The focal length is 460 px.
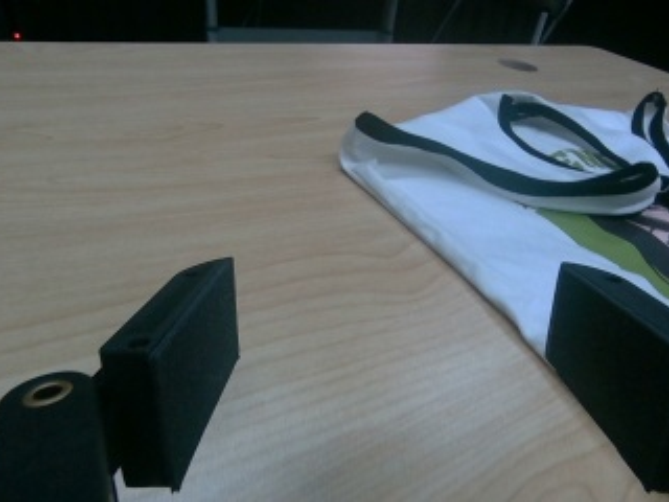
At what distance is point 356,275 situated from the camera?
0.203 metres

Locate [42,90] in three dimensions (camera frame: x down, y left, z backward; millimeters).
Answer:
(-112, 203, -322)

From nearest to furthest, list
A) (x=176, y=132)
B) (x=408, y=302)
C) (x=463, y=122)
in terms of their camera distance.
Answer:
(x=408, y=302)
(x=176, y=132)
(x=463, y=122)

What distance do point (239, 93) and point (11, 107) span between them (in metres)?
0.150

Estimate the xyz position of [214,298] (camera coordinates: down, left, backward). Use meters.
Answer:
(0.009, 0.023, -0.090)

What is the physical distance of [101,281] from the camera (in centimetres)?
18.4

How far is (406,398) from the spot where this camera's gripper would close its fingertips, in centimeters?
6.1

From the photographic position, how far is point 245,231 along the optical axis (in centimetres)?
21.9

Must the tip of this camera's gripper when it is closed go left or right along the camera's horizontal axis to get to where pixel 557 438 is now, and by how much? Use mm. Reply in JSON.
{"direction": "right", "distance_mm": 61}

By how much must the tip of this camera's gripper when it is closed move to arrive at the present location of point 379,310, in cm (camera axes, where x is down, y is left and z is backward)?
(1.7, -0.5, -7.4)

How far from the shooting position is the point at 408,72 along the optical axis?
0.462 m

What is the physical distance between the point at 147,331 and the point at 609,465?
149 millimetres

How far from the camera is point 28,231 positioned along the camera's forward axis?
0.668 feet

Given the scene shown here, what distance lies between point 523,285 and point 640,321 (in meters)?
0.134

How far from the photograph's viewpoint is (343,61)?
46.1cm

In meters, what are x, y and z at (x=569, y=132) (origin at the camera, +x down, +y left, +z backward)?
(-0.094, -0.187, -0.353)

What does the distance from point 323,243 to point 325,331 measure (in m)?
0.056

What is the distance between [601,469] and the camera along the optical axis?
0.141 metres

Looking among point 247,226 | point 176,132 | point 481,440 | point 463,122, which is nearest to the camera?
point 481,440

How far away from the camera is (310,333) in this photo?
0.173 m

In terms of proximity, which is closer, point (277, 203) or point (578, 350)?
point (578, 350)

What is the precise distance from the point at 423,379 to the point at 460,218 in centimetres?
11.1

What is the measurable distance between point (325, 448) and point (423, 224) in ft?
0.419

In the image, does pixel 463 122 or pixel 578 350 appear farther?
pixel 463 122

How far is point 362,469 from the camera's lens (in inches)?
5.27

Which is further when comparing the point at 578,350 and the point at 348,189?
the point at 348,189

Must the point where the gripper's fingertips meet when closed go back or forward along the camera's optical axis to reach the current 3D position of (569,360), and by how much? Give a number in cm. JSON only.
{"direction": "back", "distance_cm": 2.1}
